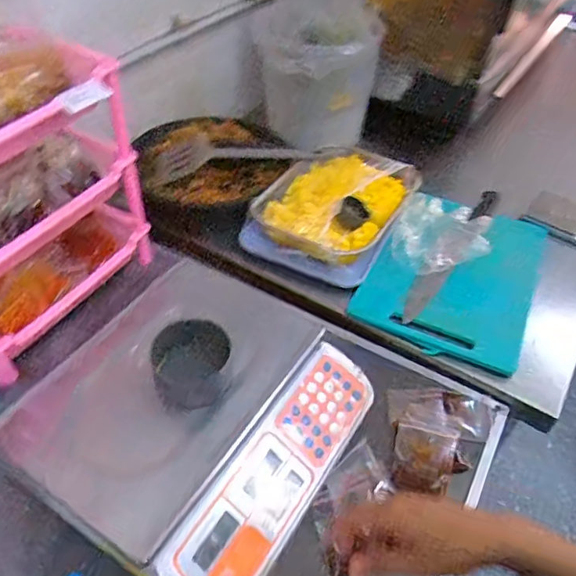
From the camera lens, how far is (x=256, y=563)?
1.836ft

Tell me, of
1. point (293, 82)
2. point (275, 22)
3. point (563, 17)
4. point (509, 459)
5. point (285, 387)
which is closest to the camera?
point (285, 387)

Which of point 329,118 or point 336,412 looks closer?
point 336,412

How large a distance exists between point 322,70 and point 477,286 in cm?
50.0

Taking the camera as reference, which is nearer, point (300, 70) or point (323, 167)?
point (323, 167)

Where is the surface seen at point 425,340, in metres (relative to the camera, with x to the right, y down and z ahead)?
(0.199, 0.075, 0.784)

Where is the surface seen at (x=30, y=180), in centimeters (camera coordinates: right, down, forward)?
(-34.6, -14.5, 73.3)

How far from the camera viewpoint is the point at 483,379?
2.478 ft

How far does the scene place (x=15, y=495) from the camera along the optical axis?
2.143 feet

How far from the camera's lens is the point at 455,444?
2.231ft

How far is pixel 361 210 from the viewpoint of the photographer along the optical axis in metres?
0.91

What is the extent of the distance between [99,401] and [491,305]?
68.7 cm

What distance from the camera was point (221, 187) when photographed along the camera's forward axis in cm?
97.8

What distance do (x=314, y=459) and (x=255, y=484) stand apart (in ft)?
0.25

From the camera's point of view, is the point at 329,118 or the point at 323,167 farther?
the point at 329,118

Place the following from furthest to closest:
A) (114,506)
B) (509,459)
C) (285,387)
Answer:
1. (509,459)
2. (285,387)
3. (114,506)

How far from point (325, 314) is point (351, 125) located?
57.6cm

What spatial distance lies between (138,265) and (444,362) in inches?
19.09

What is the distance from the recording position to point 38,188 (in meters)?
0.74

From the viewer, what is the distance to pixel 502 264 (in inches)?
36.61

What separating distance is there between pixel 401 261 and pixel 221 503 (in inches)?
18.37

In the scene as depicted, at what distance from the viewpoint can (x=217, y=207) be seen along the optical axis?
88.2cm

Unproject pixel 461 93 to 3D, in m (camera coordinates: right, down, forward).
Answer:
(0.392, -0.440, 1.203)
